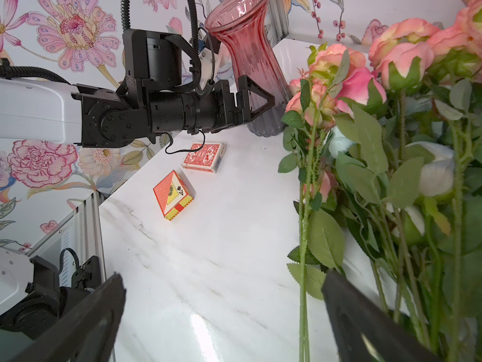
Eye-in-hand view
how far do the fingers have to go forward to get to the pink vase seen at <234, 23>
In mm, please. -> The pink vase seen at <234, 23> is 269 mm ahead.
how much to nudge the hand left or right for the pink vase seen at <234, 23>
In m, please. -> About 0.013 m to the right.
